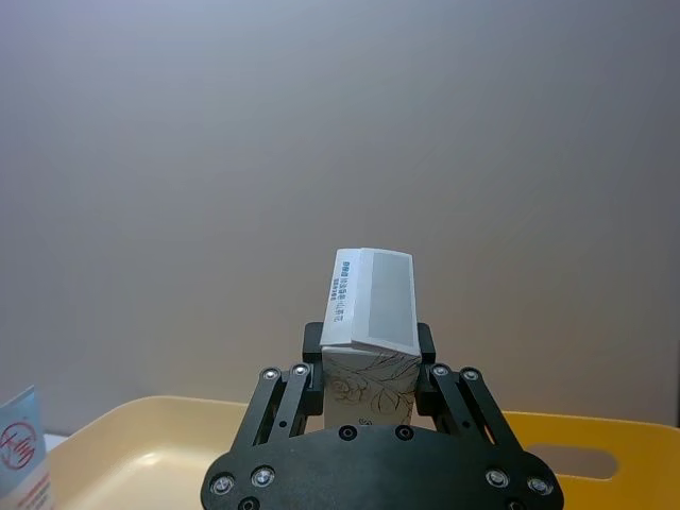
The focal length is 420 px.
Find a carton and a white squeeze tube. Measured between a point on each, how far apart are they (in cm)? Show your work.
Carton: pixel (369, 337), depth: about 14.8 cm
White squeeze tube: pixel (24, 470), depth: about 35.4 cm
Offset across the image: about 32.0 cm
Depth offset = 35.4 - 14.8 = 20.6 cm
Distance = sqrt(offset across the image^2 + depth offset^2) = sqrt(32.0^2 + 20.6^2) = 38.1 cm
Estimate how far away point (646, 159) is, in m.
0.357
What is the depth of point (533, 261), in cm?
39.8
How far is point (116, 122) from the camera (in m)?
0.505
